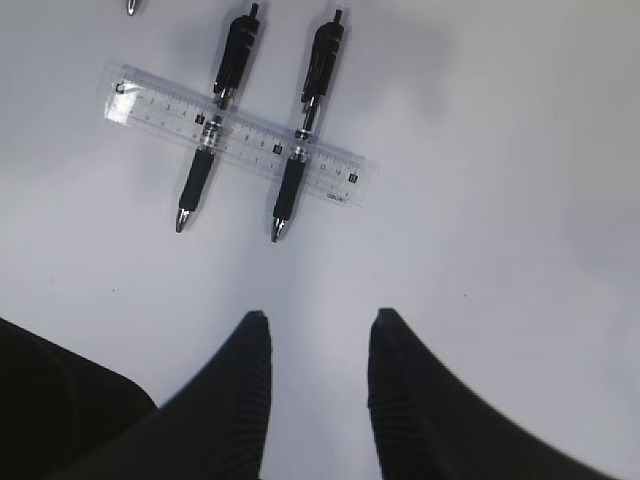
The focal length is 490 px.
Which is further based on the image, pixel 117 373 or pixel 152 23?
pixel 117 373

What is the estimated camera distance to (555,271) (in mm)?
323

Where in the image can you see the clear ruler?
[151, 105]

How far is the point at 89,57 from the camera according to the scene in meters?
0.30

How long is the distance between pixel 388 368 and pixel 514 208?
0.25 meters

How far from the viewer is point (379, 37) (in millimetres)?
306

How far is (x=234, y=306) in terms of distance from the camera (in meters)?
0.33

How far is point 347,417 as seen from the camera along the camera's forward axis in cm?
33.5

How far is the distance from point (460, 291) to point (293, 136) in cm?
14.9

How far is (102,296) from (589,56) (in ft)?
1.13

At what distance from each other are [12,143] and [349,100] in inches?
8.41

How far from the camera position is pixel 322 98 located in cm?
30.5

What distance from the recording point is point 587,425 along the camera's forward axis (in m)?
0.34

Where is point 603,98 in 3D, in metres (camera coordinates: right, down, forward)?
(0.176, -0.077, 0.310)

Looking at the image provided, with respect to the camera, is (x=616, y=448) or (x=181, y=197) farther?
(x=616, y=448)

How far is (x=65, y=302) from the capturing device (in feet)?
1.06

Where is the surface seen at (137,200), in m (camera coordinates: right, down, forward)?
(-0.118, -0.013, 0.316)
